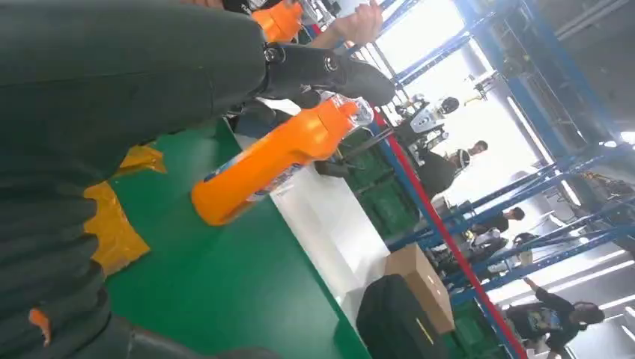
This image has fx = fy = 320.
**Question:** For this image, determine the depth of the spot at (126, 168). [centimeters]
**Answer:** 40.8 cm

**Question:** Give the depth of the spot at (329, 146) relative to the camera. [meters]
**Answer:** 0.409 m

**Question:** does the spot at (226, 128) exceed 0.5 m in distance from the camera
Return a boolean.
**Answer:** true

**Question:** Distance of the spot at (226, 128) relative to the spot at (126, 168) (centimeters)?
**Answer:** 29.3 cm

